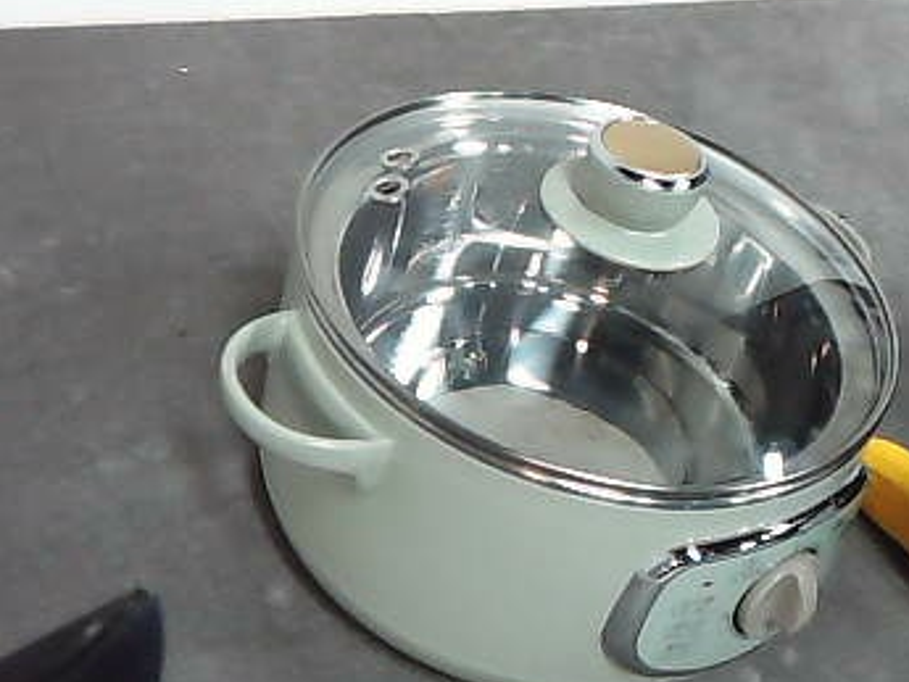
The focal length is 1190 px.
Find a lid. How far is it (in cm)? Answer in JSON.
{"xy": [588, 359], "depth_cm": 59.4}
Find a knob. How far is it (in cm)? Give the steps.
Location: (775, 604)
Edges: (739, 631), (819, 575)
Size in pixels = sqrt((819 - 739)^2 + (631 - 575)^2) = 98 px
Physical size: about 3.5 cm
Distance from the camera = focal length * physical size / size in pixels = 1190 * 3.5 / 98 = 42.5 cm
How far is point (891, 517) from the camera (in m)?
0.587
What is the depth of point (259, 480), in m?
0.525
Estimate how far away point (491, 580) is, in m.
0.410
